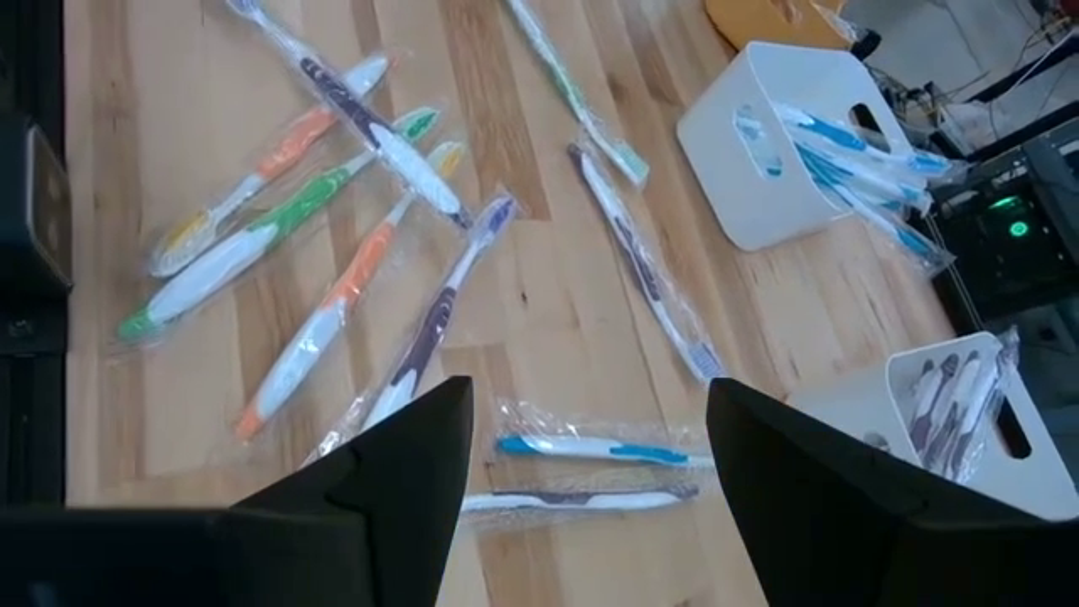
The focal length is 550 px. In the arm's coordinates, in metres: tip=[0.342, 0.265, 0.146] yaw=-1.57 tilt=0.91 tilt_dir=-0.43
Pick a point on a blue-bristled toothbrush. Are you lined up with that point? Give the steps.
Blue-bristled toothbrush: pixel (695, 346)
Going straight down, the gripper lands at: (388, 487)
Error right in the image ≈ 0.192 m
Error up in the image ≈ 0.104 m
Image right, in the arm's axes = (cos(yaw), sin(yaw)) = (cos(-1.57), sin(-1.57)) = (0.001, -1.000)
Image up, in the arm's axes = (-sin(yaw), cos(yaw)) = (1.000, 0.001)
Move = error right × image right + error up × image up = 0.192 × (0.001, -1.000) + 0.104 × (1.000, 0.001) = (0.104, -0.192) m
Target = tip + move = (0.342, 0.265) + (0.104, -0.192) = (0.446, 0.073) m
Distance to move = √(0.104² + (-0.192)²) = 0.218 m
Lined up (within 0.02 m)? 0.218 ≥ 0.02, so no
